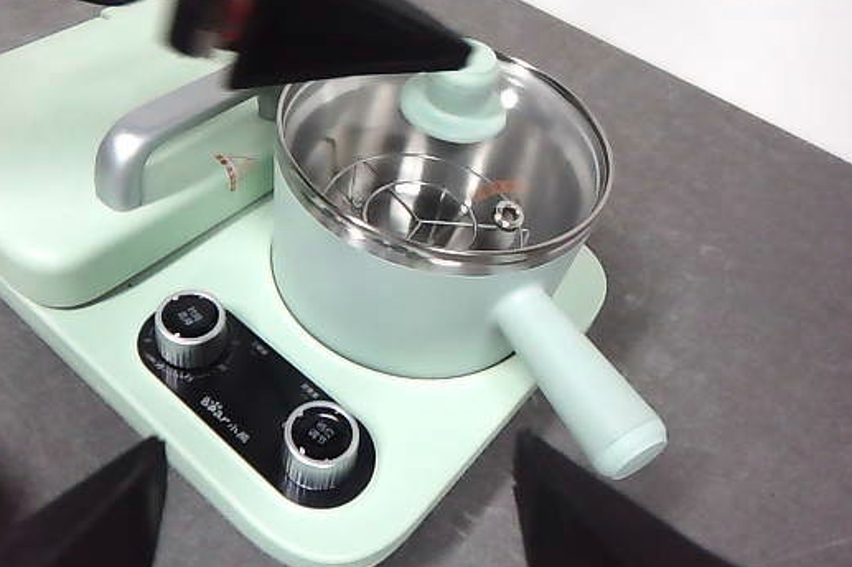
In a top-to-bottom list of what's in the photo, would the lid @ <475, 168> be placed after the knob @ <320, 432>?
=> no
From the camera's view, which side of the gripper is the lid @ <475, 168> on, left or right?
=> right
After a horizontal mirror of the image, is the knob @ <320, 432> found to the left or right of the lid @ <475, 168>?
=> right
